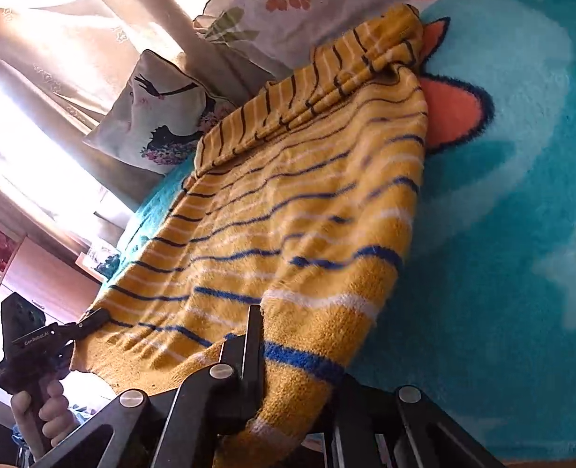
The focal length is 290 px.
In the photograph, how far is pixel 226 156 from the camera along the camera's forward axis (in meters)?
0.402

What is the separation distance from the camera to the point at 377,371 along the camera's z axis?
0.117 m

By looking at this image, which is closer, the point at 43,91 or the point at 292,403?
the point at 292,403

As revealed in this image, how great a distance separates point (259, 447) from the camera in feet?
0.220

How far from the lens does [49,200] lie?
105.4 centimetres

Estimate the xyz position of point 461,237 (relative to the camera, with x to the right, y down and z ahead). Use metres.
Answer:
(0.085, 0.001, 0.122)

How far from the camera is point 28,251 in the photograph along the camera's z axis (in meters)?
1.355

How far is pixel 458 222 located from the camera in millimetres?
128

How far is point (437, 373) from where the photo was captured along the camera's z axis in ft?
0.319

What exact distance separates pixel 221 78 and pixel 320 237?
56.8 centimetres

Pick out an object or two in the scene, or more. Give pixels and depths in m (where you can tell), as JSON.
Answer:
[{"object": "blanket", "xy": [549, 206]}, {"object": "sweater", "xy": [292, 206], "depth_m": 0.213}, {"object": "curtain", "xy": [57, 23]}]

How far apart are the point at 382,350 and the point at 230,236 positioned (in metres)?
0.176

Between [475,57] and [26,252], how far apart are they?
2252 mm

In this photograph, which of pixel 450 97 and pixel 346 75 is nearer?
pixel 450 97

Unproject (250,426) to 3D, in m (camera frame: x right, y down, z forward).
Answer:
(-0.010, 0.055, 0.069)

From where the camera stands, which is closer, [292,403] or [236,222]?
[292,403]

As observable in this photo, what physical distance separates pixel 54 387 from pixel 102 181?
73.4cm

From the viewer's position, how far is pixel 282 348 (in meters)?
0.094
